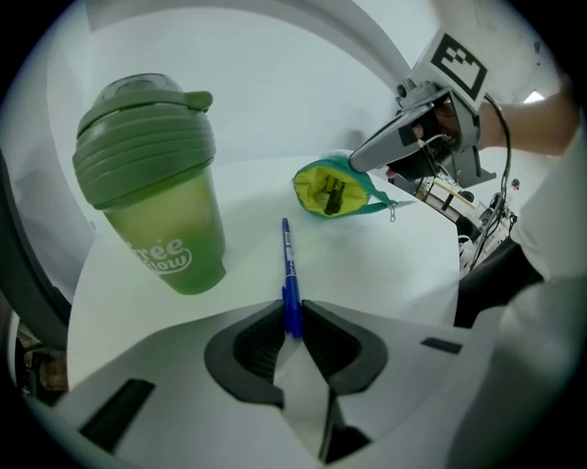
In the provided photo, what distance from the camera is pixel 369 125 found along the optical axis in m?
0.72

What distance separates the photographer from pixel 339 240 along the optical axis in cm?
17.8

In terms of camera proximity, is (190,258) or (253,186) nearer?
(190,258)

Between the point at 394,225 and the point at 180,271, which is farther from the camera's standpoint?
the point at 394,225

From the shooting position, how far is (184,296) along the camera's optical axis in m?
0.10

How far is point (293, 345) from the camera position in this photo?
0.09 metres

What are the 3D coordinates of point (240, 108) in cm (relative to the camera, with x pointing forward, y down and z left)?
(36.0, -42.4, 17.3)

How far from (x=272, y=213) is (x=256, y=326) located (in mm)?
164

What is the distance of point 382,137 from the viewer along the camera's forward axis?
0.341 feet

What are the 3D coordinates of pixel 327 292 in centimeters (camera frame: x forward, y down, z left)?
(12.2, 5.6, -3.4)

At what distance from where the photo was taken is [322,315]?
0.08m

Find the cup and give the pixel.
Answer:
(155, 201)

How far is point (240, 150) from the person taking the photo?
457mm

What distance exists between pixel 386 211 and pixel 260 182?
278 millimetres

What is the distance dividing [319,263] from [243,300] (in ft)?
0.28

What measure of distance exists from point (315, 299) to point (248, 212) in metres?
0.15

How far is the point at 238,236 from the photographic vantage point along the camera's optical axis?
166 mm

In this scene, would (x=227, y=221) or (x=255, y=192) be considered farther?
(x=255, y=192)
